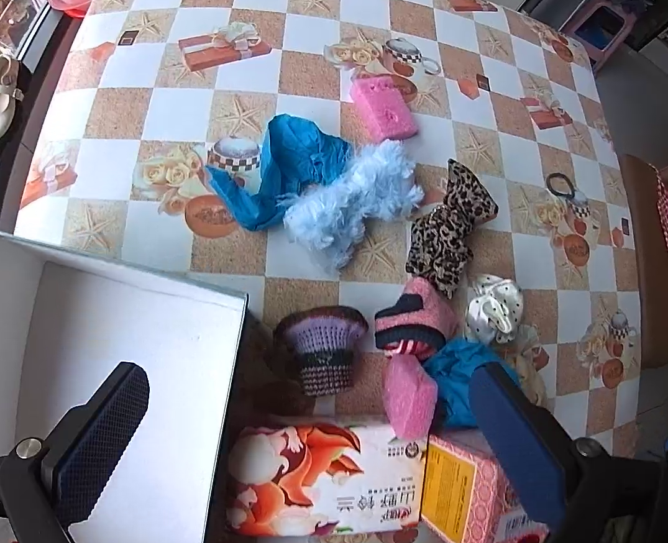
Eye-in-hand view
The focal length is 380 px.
**Question:** Tell me the distance from the viewpoint to pixel (242, 28). [centimetres]
**Answer:** 36.2

**Question:** Distance between pixel (242, 28) and pixel (141, 97) please
[centimetres]
**Answer:** 14.1

**Question:** What is the distance between the camera and pixel (537, 305) in centimetres?
**Answer:** 38.5

**Question:** How far does the camera sit from pixel (510, 95) in centimetres?
**Answer:** 43.2

**Question:** Work out how far pixel (443, 499) is from pixel (238, 63). [centimetres]
**Answer:** 44.5

**Question:** Camera-to-pixel (443, 499) range in centimetres?
**Answer:** 23.6

**Question:** What's the range from the camera to pixel (141, 97) in centimetres?
**Answer:** 32.6

**Question:** What's the distance from my viewpoint to pixel (238, 63) in centimetres?
**Answer:** 35.5

